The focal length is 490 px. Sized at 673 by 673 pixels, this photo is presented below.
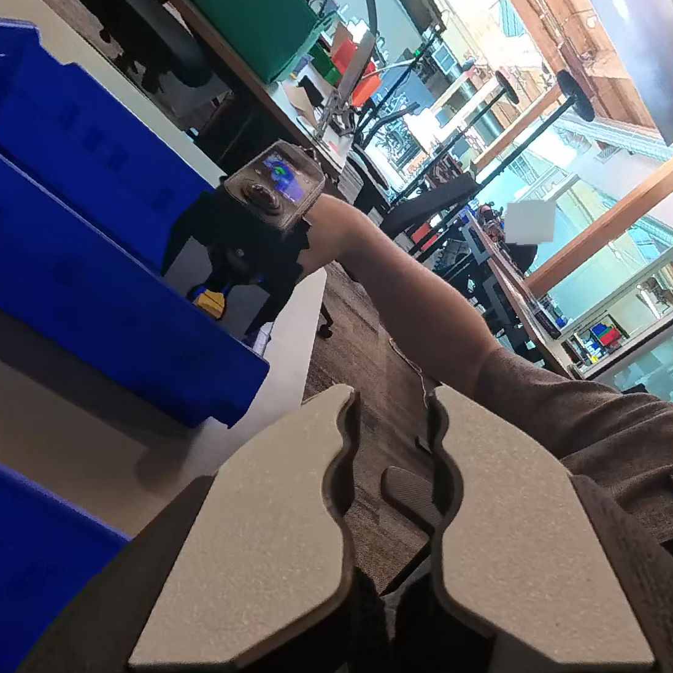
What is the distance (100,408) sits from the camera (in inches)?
14.70

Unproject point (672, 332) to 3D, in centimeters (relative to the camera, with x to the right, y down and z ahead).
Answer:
(279.3, -0.5, 382.0)

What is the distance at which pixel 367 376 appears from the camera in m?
2.699

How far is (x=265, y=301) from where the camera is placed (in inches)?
16.37

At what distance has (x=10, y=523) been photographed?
198 millimetres

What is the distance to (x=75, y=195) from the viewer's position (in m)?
0.531

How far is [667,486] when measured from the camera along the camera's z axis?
0.327 metres

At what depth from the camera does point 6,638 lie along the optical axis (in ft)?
0.709

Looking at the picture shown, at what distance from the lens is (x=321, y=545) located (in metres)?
0.075

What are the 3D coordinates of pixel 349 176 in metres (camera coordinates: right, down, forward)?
(0.099, -0.695, 2.500)

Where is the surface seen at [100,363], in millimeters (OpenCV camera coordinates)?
(-168, 28, 391)

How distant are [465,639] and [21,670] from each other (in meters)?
0.058

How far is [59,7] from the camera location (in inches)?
121.16
